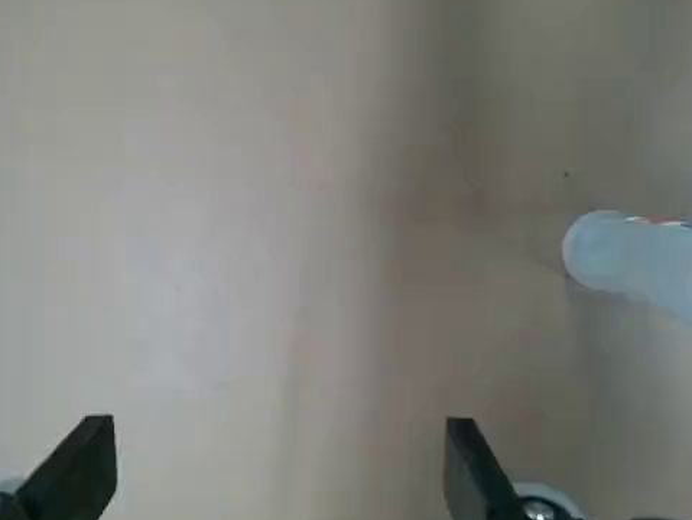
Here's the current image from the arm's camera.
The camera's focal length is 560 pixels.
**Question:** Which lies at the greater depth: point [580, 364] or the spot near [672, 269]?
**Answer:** point [580, 364]

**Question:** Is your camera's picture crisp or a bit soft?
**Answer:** A bit soft and blurry.

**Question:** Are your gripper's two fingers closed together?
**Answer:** No, they're apart.

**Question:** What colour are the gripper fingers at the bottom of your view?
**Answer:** Black.

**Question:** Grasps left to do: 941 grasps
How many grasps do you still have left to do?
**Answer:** I have 941 grasps left to do.

